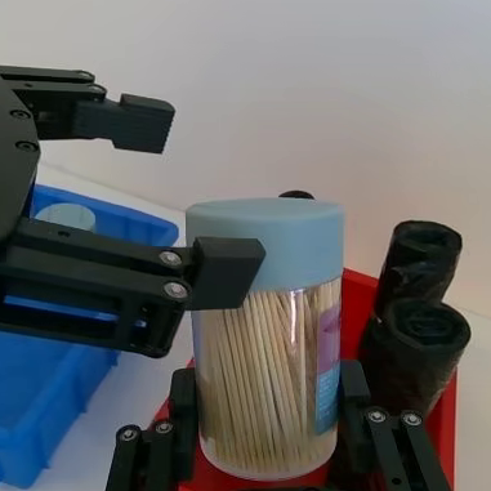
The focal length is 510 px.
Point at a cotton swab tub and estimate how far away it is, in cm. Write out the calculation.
Location: (264, 343)
Endpoints: (194, 343), (339, 334)
Span in pixels = √((339 - 194)² + (343 - 334)²) = 145 px
Actual span ≈ 3.7 cm
Depth = focal length × actual span / span in pixels = 510 × 3.7 / 145 = 13.0 cm
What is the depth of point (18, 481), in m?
0.317
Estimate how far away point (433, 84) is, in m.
0.424
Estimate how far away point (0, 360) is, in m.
0.403
